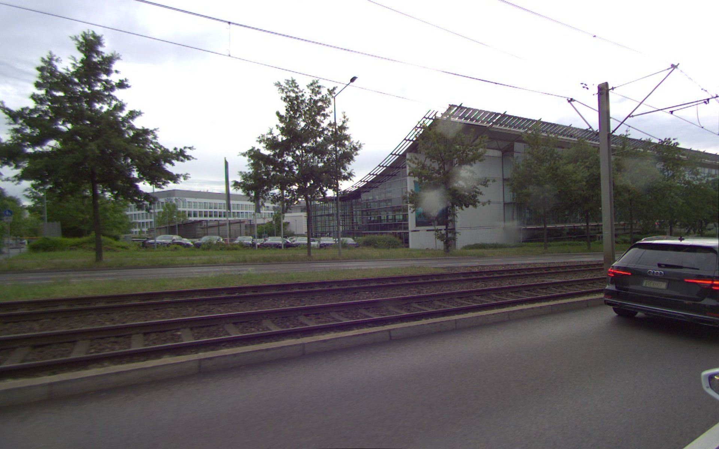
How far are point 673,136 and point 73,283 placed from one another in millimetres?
67634

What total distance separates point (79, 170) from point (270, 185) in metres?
10.3

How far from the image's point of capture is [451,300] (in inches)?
334

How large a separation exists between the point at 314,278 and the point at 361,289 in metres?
2.54

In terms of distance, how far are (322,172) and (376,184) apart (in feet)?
117

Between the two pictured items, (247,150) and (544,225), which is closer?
(247,150)

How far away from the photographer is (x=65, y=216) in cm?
3675

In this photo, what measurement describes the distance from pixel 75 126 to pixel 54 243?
15486 millimetres

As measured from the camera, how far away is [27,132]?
1871 cm

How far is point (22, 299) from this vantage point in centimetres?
766

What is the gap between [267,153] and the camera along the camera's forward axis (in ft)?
75.5

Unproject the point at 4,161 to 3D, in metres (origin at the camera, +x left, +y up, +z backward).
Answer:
(17.47, 3.07, -18.01)

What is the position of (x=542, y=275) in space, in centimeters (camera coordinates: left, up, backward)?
(-640, -166, -1307)

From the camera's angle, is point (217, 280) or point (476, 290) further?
point (217, 280)

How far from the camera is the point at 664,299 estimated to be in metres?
4.24

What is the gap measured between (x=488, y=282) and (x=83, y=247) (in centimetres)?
2974

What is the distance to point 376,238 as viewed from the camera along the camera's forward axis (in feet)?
140

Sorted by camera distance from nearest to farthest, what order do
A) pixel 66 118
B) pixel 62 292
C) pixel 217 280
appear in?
pixel 62 292
pixel 217 280
pixel 66 118

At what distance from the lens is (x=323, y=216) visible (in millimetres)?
75877

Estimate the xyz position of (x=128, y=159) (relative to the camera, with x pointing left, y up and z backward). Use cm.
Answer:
(1327, 368, -2093)

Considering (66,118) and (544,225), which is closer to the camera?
(66,118)

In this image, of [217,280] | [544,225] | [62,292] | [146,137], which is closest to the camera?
[62,292]

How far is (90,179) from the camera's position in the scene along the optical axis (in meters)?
19.6
